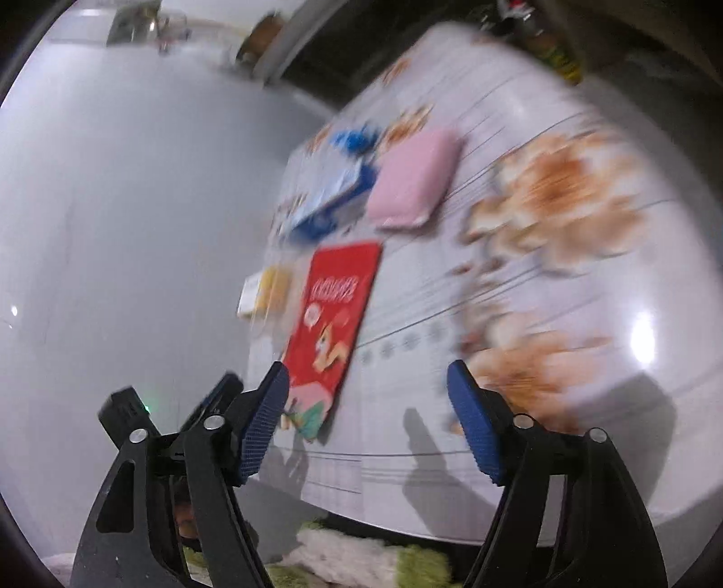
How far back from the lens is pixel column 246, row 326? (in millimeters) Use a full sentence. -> The depth of pixel column 246, row 326 is 493 mm.
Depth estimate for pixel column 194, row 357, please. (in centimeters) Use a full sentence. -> Relative to the camera, pixel column 194, row 357 sits at a depth of 40.9 cm.
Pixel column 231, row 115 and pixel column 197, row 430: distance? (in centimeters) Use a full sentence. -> The distance from pixel column 231, row 115 to pixel column 197, row 430 is 92.8 cm.
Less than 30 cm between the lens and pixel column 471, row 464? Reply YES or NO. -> YES.
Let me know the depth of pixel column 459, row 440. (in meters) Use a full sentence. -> Pixel column 459, row 440 is at a depth of 0.137 m.
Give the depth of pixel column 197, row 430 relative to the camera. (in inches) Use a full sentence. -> In camera coordinates, pixel column 197, row 430 has a depth of 2.6 in.
